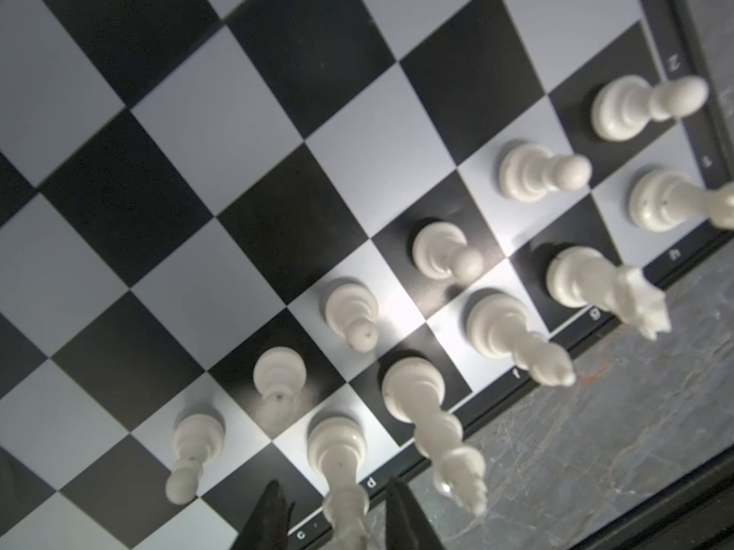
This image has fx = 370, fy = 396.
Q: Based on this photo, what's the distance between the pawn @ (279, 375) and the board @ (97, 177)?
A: ~7.0 cm.
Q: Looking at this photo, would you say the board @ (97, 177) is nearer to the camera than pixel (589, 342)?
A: Yes.
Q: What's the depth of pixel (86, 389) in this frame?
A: ~10.5 cm.
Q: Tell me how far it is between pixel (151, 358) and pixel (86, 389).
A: ~2.2 cm.
